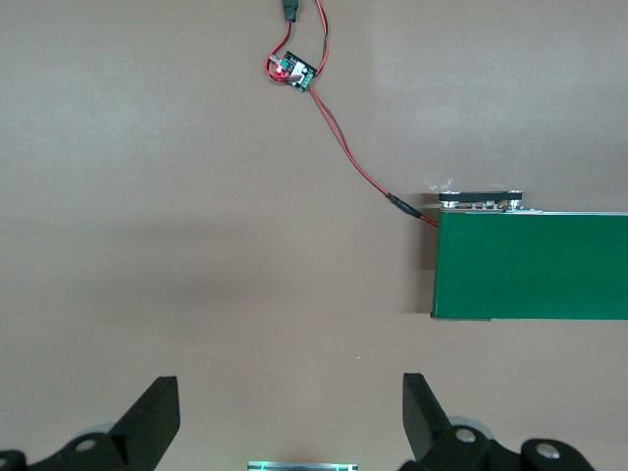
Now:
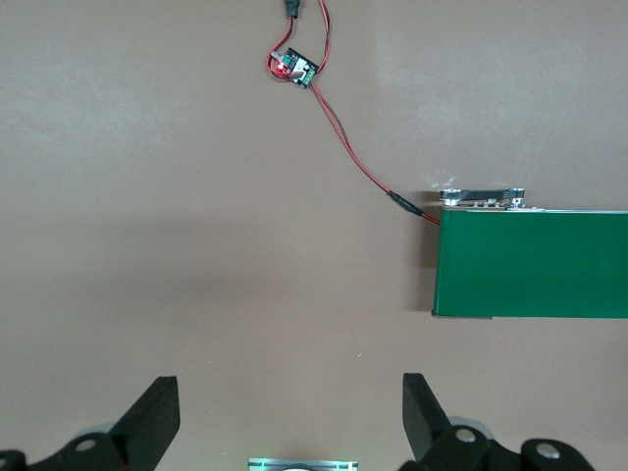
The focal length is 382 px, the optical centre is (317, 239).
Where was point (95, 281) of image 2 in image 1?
[95, 284]
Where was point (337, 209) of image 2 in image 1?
[335, 211]
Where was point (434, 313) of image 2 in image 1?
[433, 315]
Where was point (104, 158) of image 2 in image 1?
[103, 161]
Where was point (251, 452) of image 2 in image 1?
[251, 455]
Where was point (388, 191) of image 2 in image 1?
[386, 194]
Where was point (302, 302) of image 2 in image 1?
[301, 305]
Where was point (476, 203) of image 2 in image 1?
[474, 205]
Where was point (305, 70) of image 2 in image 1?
[303, 73]
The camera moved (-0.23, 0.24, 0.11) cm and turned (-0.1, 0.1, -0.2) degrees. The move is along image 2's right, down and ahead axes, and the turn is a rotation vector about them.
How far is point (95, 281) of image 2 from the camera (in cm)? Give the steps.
In image 1: (95, 284)
Lens distortion: small
Corrected for the turn = (95, 284) rotated by (0.1, -0.1, 0.2) degrees = (94, 283)
Parallax in y = 283 − 281 = 2 px, too small to triangulate
Depth ≈ 60.7 cm
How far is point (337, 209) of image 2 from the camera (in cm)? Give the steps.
In image 1: (335, 211)
Lens distortion: small
Corrected for the turn = (335, 211) rotated by (0.1, -0.1, 0.2) degrees = (334, 210)
Parallax in x = 334 − 337 = -3 px, too small to triangulate
Depth ≈ 57.2 cm
